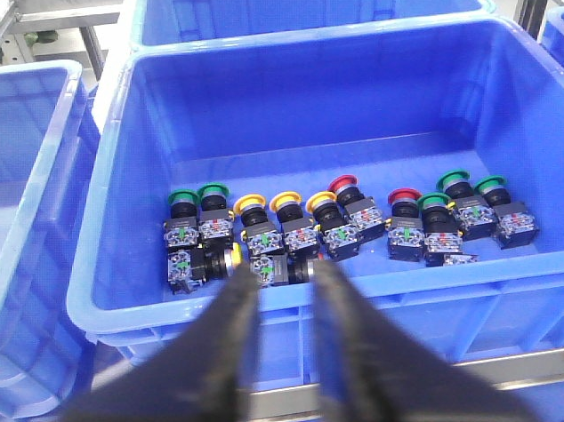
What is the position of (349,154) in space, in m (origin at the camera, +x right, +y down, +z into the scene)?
(0.090, -0.076, 0.579)

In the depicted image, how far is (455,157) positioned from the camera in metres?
0.565

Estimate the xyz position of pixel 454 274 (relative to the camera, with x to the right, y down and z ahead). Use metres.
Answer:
(0.109, 0.040, 0.280)

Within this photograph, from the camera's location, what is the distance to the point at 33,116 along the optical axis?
0.503 metres

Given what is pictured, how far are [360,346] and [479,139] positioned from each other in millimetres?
548

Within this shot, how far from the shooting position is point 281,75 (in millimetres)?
500

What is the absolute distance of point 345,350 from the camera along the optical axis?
7.8cm

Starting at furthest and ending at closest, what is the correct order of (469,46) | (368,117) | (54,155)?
1. (368,117)
2. (469,46)
3. (54,155)

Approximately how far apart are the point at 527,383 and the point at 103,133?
423 mm

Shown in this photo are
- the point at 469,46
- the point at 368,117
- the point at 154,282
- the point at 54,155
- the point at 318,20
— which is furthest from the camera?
the point at 318,20

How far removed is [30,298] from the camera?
32.7 centimetres

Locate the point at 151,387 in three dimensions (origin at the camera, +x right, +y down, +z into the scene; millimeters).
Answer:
(-19, 26, 66)

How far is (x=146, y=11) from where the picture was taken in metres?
0.549

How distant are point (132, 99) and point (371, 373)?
42.4cm

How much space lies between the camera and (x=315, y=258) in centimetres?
46.9

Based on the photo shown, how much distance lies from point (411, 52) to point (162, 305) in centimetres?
39.8

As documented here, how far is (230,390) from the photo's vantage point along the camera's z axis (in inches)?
2.98

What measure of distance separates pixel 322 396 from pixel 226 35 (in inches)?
30.95

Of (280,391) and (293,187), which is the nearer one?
(280,391)

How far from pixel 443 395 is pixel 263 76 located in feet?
1.557

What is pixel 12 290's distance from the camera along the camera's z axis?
0.301 meters

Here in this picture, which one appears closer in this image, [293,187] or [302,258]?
[302,258]

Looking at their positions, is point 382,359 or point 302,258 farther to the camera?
point 302,258
